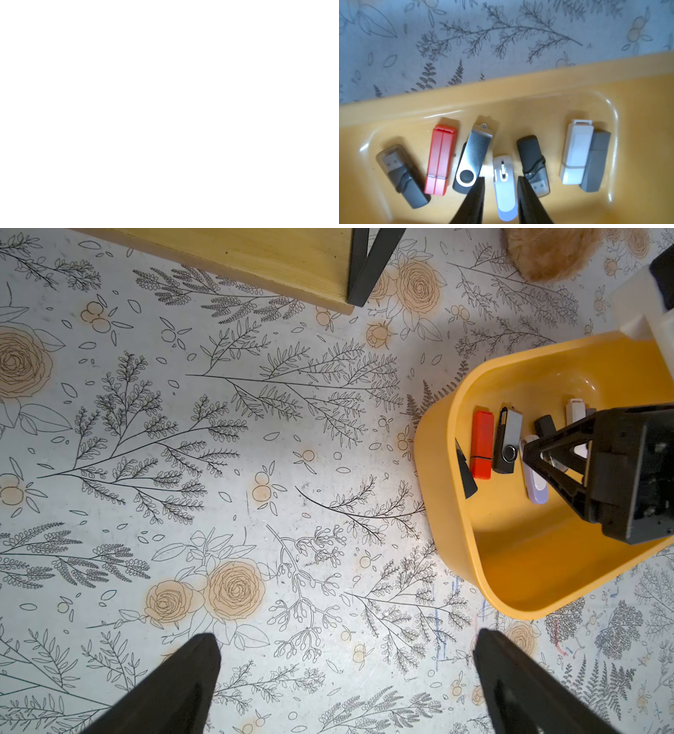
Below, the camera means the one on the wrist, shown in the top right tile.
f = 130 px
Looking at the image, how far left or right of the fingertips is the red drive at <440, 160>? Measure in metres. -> Left: 0.048m.
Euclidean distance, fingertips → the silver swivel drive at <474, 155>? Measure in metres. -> Approx. 0.029m.
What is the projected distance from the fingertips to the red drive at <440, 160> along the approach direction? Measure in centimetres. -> Approx. 1.0cm.
